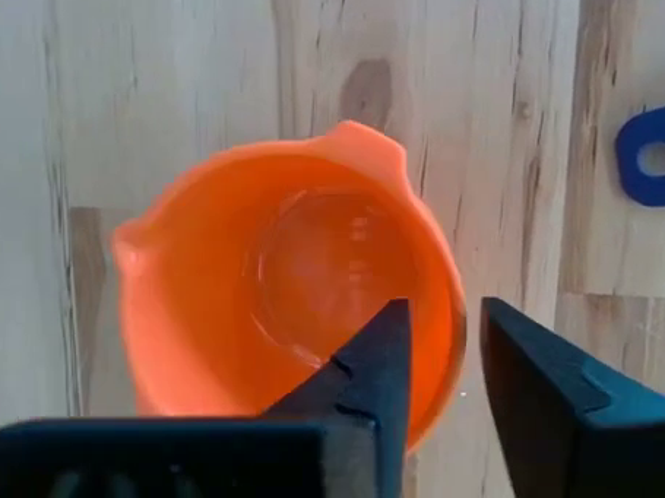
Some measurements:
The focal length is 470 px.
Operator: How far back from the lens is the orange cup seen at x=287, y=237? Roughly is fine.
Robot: 15 cm.
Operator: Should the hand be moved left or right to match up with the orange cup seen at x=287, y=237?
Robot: Left.
